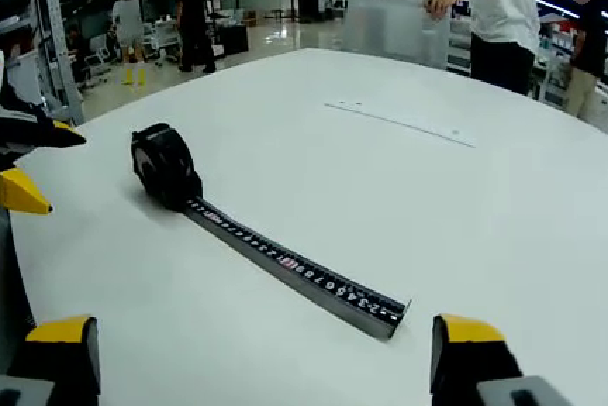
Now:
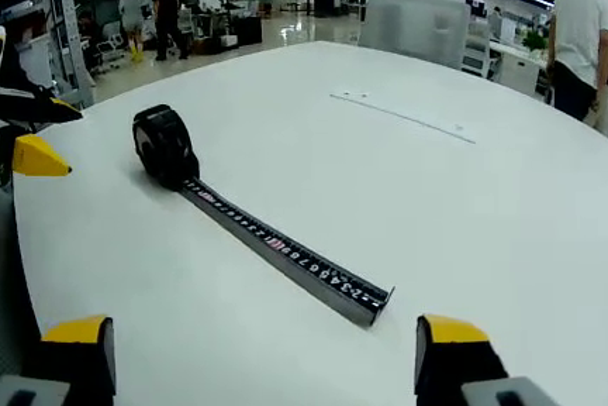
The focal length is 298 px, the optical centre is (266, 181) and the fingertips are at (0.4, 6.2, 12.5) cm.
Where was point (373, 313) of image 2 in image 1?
[392, 326]
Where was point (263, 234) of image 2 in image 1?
[275, 254]
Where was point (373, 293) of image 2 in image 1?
[390, 306]
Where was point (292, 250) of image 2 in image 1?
[305, 268]
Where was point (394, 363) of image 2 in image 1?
[408, 369]
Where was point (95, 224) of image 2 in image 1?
[96, 248]
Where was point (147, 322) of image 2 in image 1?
[144, 331]
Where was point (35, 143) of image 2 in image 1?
[18, 177]
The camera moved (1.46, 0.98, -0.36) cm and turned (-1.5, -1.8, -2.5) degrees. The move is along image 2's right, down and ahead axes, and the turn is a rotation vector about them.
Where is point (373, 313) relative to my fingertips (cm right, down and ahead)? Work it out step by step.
Same point in image 1: (392, 326)
Lens distortion: too large to triangulate
Estimated depth ≈ 18.3 cm
Right of the camera ≈ 7.4 cm
Down from the camera ≈ 9.2 cm
Offset = (right, down, depth) - fingertips = (7.4, 9.2, 18.3) - (0.4, 6.2, 12.5) = (7.0, 3.0, 5.8) cm
Is that point where the fingertips would close? no
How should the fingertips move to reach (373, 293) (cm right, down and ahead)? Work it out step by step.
Same point in image 1: (390, 306)
Lens distortion: too large to triangulate
Estimated depth ≈ 19.7 cm
Right of the camera ≈ 7.7 cm
Down from the camera ≈ 8.2 cm
Offset = (right, down, depth) - fingertips = (7.7, 8.2, 19.7) - (0.4, 6.2, 12.5) = (7.3, 2.0, 7.2) cm
Is that point where the fingertips would close? no
